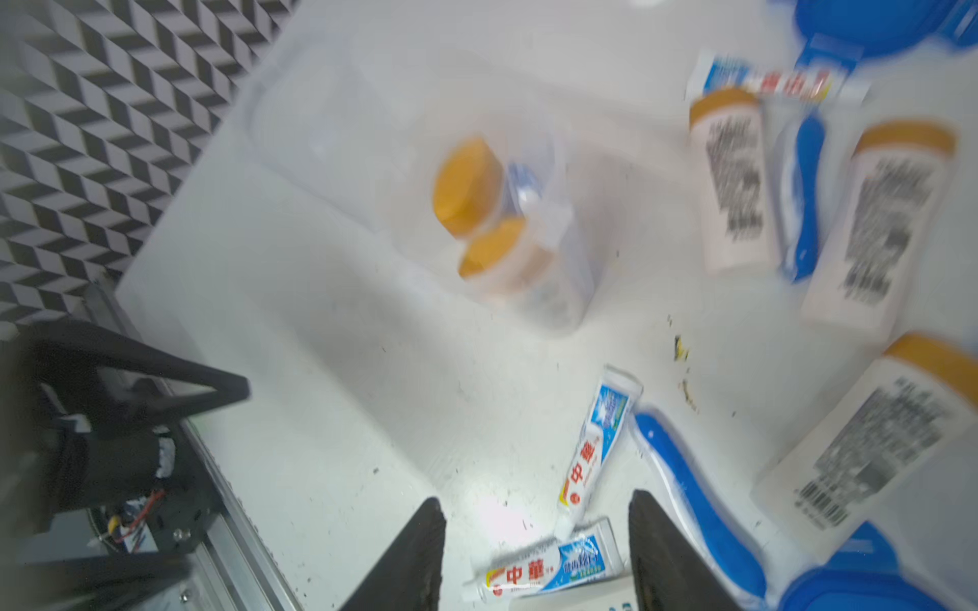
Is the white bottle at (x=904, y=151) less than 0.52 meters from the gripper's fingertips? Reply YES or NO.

YES.

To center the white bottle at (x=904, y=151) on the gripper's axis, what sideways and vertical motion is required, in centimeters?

Right 22.1 centimeters and up 8.3 centimeters.

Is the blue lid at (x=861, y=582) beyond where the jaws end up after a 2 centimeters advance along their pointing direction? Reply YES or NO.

YES.

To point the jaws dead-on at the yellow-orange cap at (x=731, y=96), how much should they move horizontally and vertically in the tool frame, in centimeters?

Right 14.4 centimeters and up 11.2 centimeters.

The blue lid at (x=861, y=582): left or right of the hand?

Right.

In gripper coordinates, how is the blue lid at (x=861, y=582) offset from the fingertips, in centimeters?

Right 17.2 centimeters, down 9.9 centimeters and forward 3.6 centimeters.

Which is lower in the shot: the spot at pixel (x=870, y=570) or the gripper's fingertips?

The spot at pixel (x=870, y=570).

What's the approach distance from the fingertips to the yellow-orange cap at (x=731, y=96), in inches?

~8.3 inches.

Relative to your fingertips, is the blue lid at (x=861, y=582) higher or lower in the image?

Lower.

